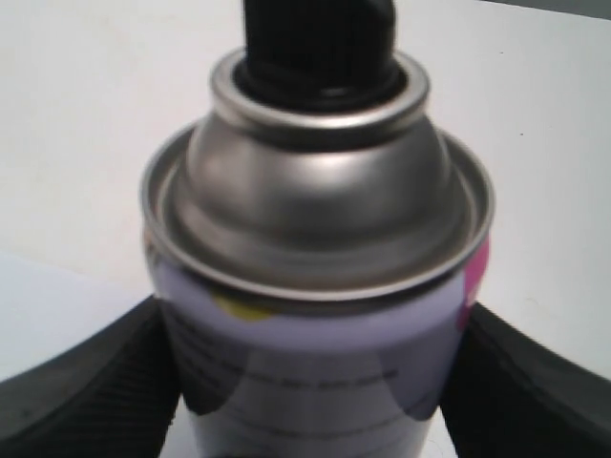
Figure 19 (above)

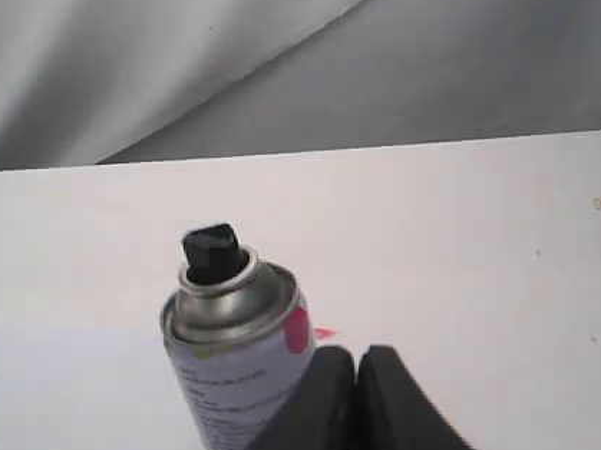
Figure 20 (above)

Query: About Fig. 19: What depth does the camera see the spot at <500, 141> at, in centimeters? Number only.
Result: 29.8
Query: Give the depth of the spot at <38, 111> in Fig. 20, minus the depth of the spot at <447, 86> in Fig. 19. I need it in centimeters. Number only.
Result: 75.5
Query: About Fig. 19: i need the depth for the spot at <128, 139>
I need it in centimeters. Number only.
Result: 32.1
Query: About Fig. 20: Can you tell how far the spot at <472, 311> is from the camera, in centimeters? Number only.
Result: 45.9
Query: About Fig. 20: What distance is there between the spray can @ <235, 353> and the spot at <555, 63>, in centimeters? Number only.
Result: 78.0
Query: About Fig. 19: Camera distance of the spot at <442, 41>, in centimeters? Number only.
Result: 34.4
